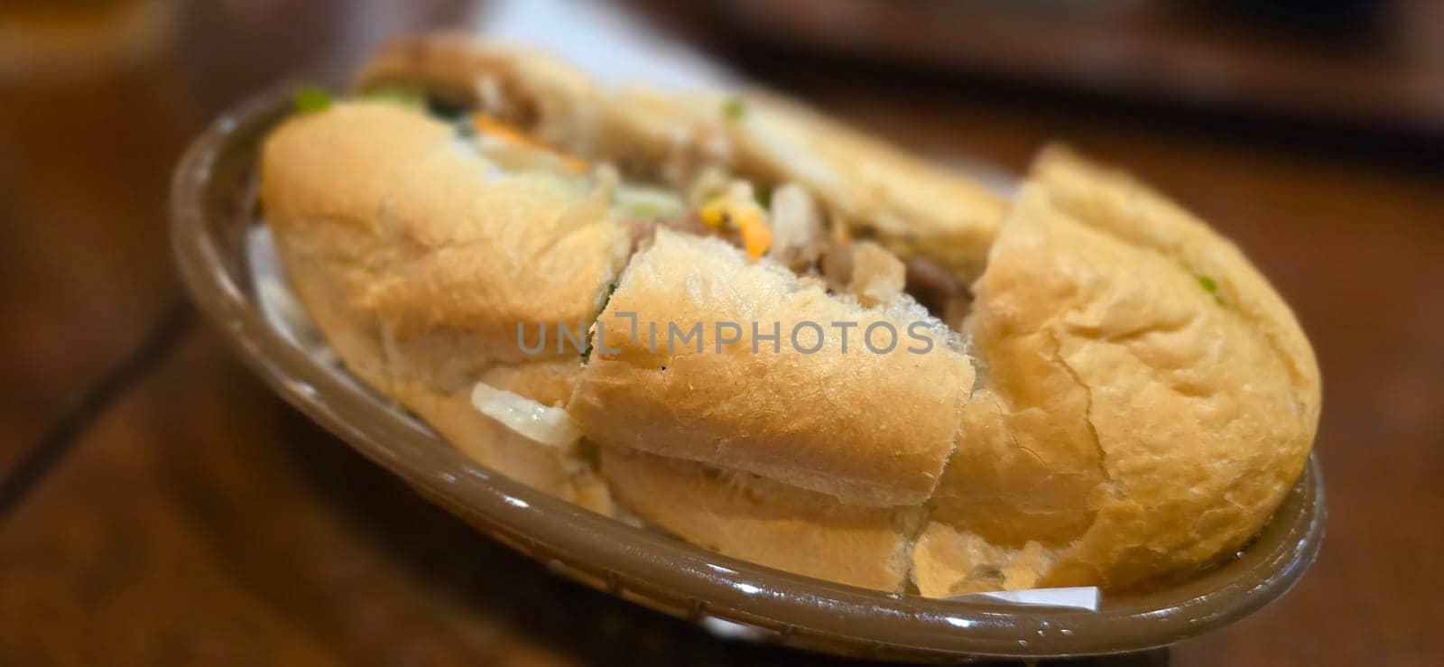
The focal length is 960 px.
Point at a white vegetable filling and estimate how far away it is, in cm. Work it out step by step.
Pixel: (526, 416)
Edge pixels: (471, 392), (578, 440)
Apparent size = sqrt((578 - 471)^2 + (440 - 392)^2) = 117 px
True size ≈ 2.1 cm
Depth = focal length * true size / apparent size = 960 * 2.1 / 117 = 17.2 cm
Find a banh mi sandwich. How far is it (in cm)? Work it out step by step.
Pixel: (794, 324)
Edge pixels: (267, 194), (1307, 454)
Apparent size = sqrt((1307 - 267)^2 + (454 - 194)^2) = 1072 px
True size ≈ 19.0 cm
Depth = focal length * true size / apparent size = 960 * 19.0 / 1072 = 17.0 cm
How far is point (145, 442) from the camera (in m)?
0.22
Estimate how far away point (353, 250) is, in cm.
18.6
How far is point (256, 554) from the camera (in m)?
0.20
